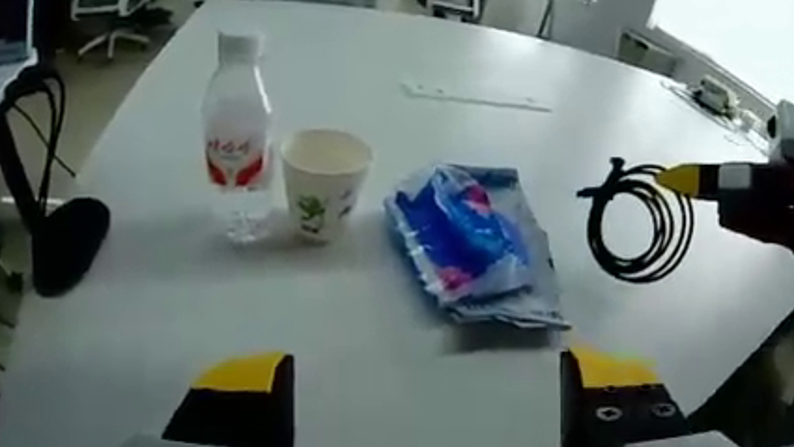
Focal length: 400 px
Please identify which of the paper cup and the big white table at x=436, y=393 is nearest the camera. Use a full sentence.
Between the paper cup and the big white table, the one more in the foreground is the big white table.
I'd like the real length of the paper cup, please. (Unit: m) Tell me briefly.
The length of the paper cup is about 0.090 m.
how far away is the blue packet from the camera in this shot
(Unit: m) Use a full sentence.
The image puts the blue packet at a depth of 0.329 m.
